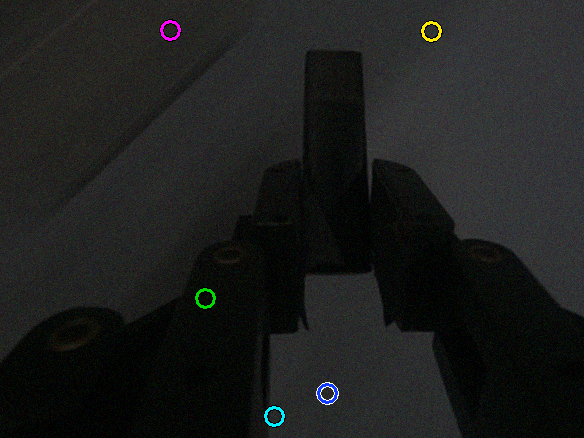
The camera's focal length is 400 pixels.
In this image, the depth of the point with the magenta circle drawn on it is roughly 0.188 m.
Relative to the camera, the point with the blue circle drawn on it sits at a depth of 0.153 m.
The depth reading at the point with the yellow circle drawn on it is 0.193 m.
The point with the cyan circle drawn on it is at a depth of 0.150 m.
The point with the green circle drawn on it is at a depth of 0.066 m.
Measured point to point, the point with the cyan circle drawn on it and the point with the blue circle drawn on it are 0.022 m apart.
